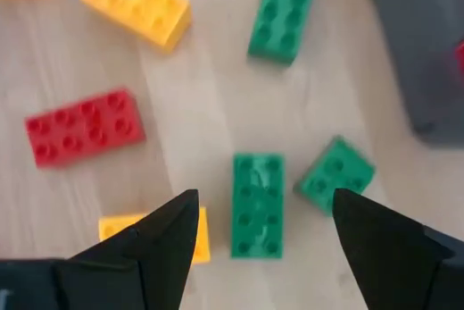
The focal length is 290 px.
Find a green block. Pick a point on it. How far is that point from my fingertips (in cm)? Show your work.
Where the fingertips would meet: pixel (265, 200), depth ≈ 10.9 cm
Green block: pixel (341, 171), depth ≈ 17.6 cm
Ahead = object depth − fingertip depth = 17.6 − 10.9 = 6.7 cm
Right of the fingertips ≈ 5.3 cm
Down from the fingertips ≈ -0.6 cm
Straight-line distance = √(ahead² + right² + down²) = √(6.7² + 5.3² + (-0.6)²) = 8.6 cm
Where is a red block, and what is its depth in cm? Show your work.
Location: (95, 125)
Edge pixels: (76, 102), (92, 155)
Span in the image = √((92 − 76)² + (155 − 102)²) = 55 px
Physical span ≈ 3.3 cm
Distance = focal length × physical span / span in the image = 290 × 3.3 / 55 = 17.4 cm
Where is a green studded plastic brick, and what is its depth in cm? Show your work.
Location: (258, 167)
Edge pixels: (257, 258), (259, 154)
Span in the image = √((259 − 257)² + (258 − 154)²) = 104 px
Physical span ≈ 6.0 cm
Distance = focal length × physical span / span in the image = 290 × 6.0 / 104 = 16.7 cm
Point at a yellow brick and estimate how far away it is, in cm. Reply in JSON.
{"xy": [151, 10], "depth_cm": 17.9}
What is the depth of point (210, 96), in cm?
19.6
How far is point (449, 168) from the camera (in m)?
0.199
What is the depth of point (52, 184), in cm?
18.6
